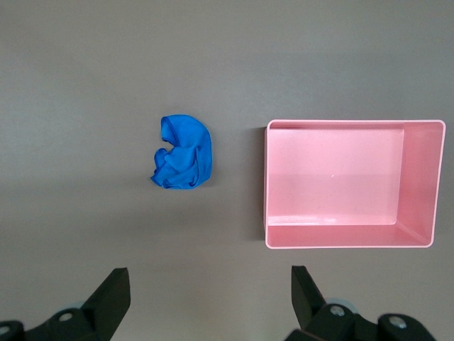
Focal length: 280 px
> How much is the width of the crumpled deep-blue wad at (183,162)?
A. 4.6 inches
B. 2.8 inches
A. 4.6 inches
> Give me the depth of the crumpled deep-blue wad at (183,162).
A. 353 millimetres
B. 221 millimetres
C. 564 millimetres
C. 564 millimetres
